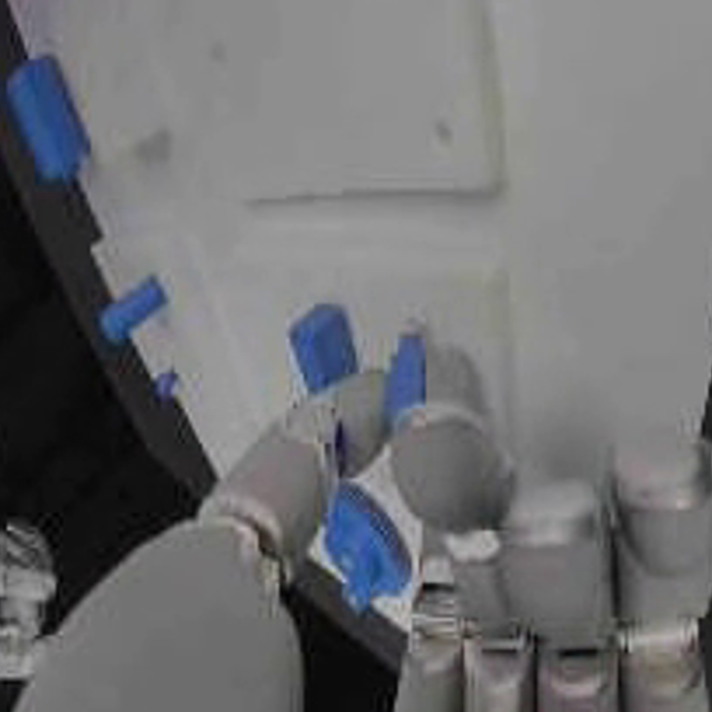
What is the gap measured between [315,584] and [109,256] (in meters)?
0.302

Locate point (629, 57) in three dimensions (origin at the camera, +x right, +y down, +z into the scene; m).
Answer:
(0.049, -0.048, 0.077)

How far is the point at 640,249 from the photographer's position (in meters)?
0.091

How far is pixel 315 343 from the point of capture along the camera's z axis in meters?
0.152

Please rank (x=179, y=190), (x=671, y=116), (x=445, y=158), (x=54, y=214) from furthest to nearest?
(x=54, y=214) → (x=179, y=190) → (x=445, y=158) → (x=671, y=116)

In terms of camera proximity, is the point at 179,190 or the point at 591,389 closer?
the point at 591,389

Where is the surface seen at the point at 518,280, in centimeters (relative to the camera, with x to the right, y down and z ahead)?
(4.0, -1.6, 11.8)

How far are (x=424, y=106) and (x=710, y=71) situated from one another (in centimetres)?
6.0

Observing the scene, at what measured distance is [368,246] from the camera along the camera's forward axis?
0.147m

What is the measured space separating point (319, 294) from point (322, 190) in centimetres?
3.3

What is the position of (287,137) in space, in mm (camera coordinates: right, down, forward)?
(-21, -54, 143)

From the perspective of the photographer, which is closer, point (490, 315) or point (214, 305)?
point (490, 315)

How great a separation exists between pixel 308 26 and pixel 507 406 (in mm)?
99

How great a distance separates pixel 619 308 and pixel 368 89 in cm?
7.2

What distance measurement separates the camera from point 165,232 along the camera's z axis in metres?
0.247

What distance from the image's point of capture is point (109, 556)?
41.21 inches

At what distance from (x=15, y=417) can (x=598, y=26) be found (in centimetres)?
133.3

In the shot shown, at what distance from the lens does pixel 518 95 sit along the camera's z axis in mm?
97

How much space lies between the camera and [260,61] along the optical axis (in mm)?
136

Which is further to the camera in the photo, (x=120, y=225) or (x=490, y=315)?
(x=120, y=225)

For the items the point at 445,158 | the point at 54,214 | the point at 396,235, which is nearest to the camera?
the point at 445,158

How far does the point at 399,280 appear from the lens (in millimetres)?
135

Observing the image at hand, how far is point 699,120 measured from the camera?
7.2 cm
